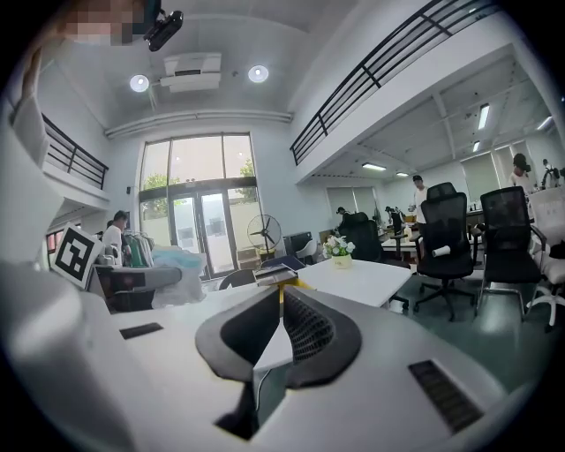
Measured from the camera, the point at (x=365, y=176) is 495 centimetres away.
Seen from the camera, of the point at (x=345, y=207) and the point at (x=198, y=156) the further one is the point at (x=345, y=207).
The difference in camera distance, the point at (x=281, y=168) minus the point at (x=171, y=204), is 104 centimetres.
The distance from the point at (x=171, y=204) to the point at (x=345, y=207) is 575 centimetres.
The camera is separated from the point at (x=370, y=160) by 335 centimetres.
